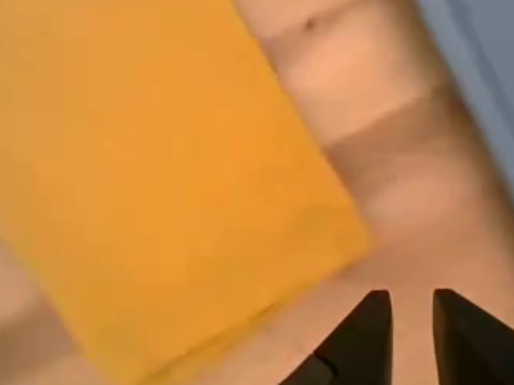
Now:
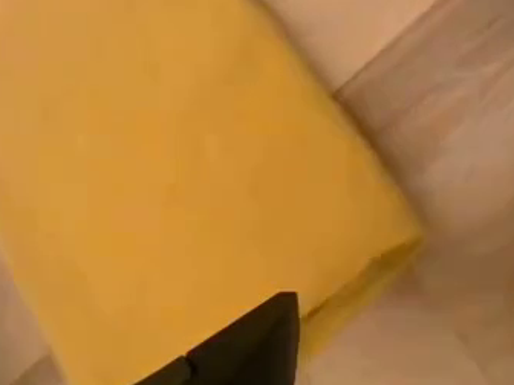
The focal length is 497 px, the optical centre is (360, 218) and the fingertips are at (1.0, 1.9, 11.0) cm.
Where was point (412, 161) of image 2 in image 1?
[367, 198]
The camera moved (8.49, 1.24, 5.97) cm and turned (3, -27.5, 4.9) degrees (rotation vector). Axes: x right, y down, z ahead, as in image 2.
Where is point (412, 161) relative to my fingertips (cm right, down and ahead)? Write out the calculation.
In image 1: (367, 198)
Lens distortion: small
Without the rotation = (367, 198) rotated by (-3, 27.5, -4.9) degrees = (626, 212)
Parallax in x = 626 - 412 = 214 px
Pixels from centre = 626 - 360 = 266 px
Depth = (focal length * move right - pixels from centre * move ahead) / parallax = (497 * 8.49 - 266 * 5.97) / 214 = (4219.53 - 1588.02) / 214 = 2631.51 / 214 = 12.3 cm
Right of the camera = (x - centre x) * depth / focal length = (412 - 360) * 12.3 / 497 = 1.3 cm
Down from the camera = (y - centre y) * depth / focal length = (161 - 218) * 12.3 / 497 = -1.4 cm
Offset = (right, down, depth) - fingertips = (1.3, -1.4, 12.3) - (1.0, 1.9, 11.0) = (0.3, -3.3, 1.3) cm
Between the fingers? no
